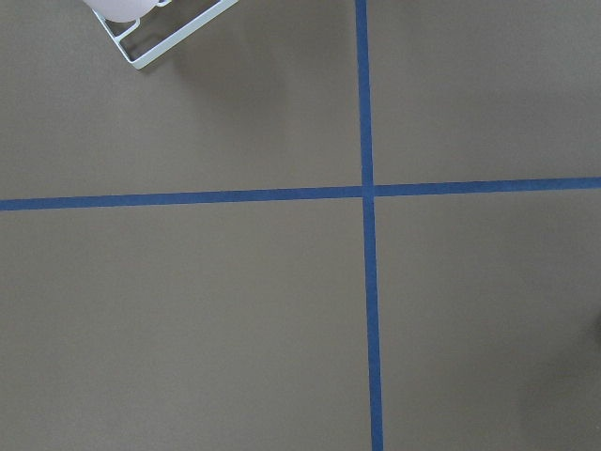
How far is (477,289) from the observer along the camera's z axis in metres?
0.378

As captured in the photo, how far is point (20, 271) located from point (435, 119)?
0.401 m

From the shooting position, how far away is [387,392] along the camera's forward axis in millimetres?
381

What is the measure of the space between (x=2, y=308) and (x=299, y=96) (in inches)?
13.22

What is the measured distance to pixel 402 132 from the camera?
0.384 m

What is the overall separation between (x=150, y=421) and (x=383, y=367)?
0.702 ft

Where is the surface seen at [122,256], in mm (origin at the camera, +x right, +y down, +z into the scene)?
(-162, 25, 397)

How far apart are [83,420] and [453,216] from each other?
0.379 meters

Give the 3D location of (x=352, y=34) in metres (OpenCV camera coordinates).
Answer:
(0.046, -0.173, 0.389)

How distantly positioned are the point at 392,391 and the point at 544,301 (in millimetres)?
151

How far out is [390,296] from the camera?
1.254 ft

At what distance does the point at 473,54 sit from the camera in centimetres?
38.2

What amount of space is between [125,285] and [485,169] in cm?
33.6

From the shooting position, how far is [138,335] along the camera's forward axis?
0.395 m

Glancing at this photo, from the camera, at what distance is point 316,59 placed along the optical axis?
390mm

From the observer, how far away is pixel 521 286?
1.233 ft

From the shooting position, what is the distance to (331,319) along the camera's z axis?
38.5cm

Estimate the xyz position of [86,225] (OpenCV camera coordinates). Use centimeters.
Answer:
(-19.6, -0.3, 40.0)
